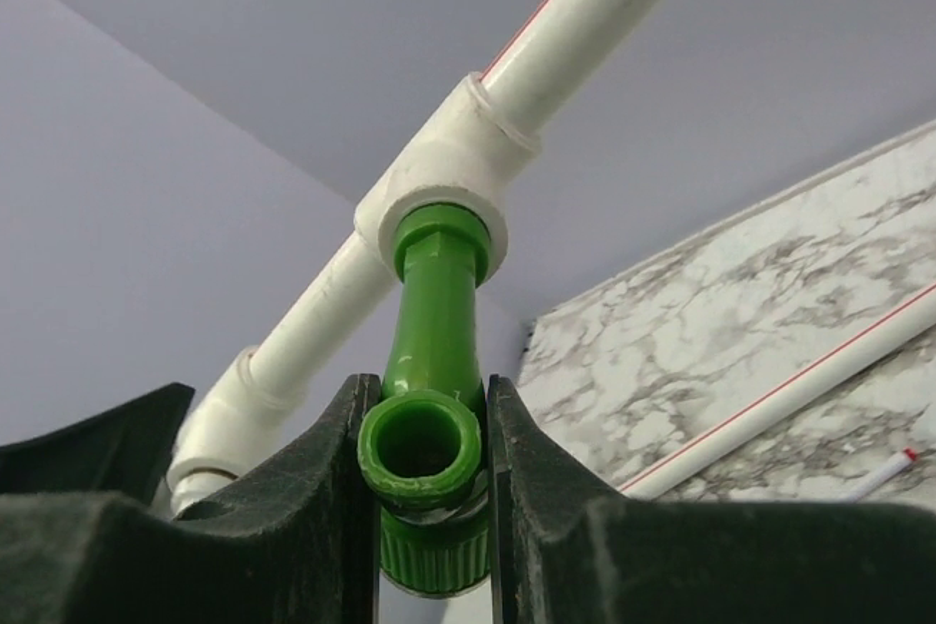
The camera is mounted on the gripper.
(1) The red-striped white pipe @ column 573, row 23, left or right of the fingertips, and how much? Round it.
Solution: Right by 4 centimeters.
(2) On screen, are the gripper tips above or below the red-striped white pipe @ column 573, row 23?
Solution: Below.
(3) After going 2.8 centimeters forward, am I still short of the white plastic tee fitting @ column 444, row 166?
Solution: Yes.
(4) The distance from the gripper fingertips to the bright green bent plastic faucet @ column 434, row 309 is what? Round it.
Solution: ~2 centimeters.
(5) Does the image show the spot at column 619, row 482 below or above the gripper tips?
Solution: Below.
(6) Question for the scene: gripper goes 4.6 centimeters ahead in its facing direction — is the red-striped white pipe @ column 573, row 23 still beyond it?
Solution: Yes.
